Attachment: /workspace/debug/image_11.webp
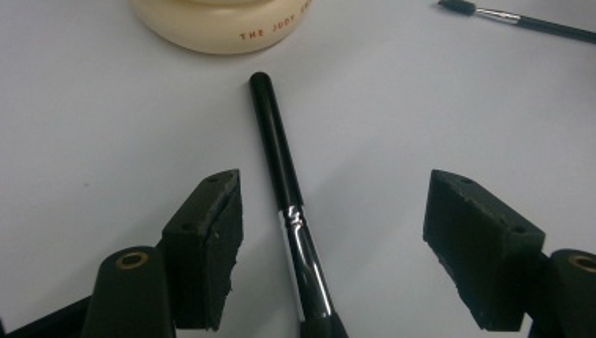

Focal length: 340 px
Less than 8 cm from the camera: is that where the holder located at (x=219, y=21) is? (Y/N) N
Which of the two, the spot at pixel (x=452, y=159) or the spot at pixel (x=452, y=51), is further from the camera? the spot at pixel (x=452, y=51)
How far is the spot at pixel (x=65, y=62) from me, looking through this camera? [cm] 17.5 cm
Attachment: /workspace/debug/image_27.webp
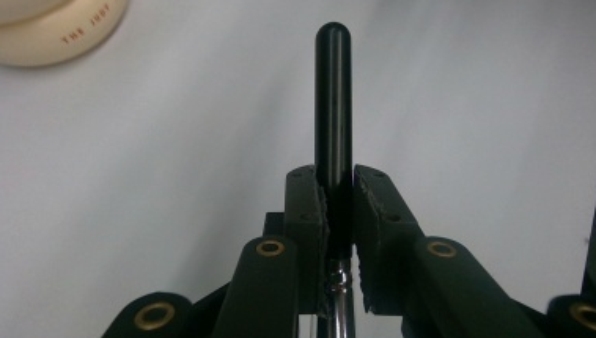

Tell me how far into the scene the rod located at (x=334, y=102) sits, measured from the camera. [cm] 9.1 cm
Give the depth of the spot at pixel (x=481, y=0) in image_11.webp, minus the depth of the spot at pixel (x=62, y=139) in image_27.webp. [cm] 4.4 cm
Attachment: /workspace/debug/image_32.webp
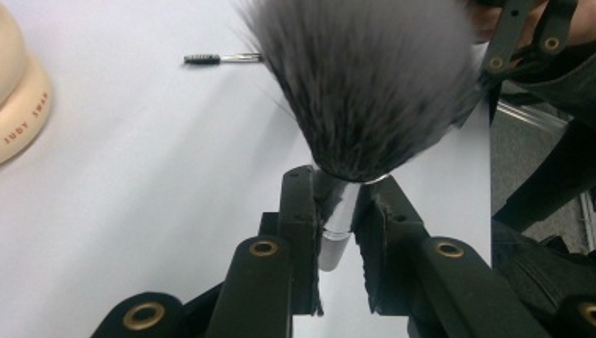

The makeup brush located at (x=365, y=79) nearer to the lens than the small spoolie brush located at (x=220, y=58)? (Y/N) Y
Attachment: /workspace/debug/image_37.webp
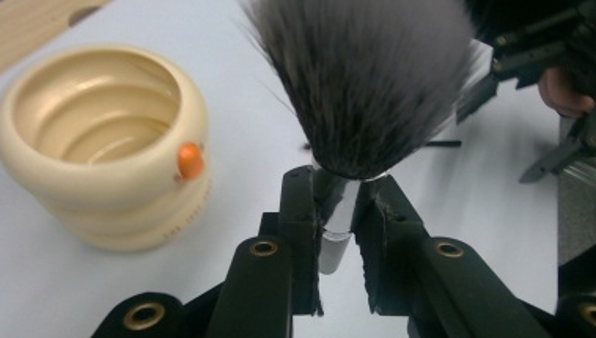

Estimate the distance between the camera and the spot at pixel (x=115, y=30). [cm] 33.4 cm
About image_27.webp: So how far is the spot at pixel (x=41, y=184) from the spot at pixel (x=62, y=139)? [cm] 2.6 cm
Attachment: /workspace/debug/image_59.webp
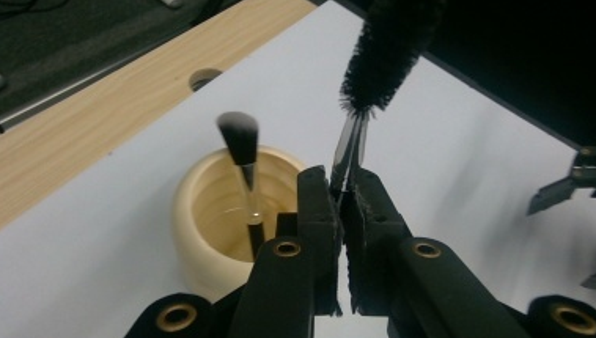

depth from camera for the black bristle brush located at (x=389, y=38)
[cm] 7.5 cm
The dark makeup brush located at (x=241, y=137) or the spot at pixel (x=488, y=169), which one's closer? the dark makeup brush located at (x=241, y=137)
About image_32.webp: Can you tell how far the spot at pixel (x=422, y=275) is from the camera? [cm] 6.9 cm
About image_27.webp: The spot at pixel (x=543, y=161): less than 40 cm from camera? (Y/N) Y
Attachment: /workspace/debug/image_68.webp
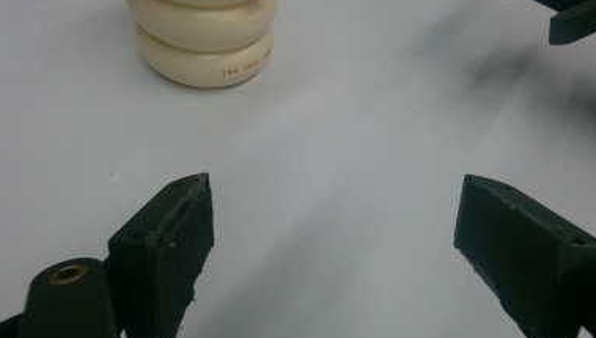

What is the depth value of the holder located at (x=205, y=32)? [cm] 21.6 cm
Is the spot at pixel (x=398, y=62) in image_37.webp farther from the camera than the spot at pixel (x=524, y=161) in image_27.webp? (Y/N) N
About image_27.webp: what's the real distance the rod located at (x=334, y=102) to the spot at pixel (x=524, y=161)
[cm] 16.1 cm
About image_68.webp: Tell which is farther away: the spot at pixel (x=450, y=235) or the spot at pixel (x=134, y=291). the spot at pixel (x=450, y=235)
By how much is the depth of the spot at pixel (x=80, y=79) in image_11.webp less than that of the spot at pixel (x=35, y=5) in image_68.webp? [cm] 11.1 cm
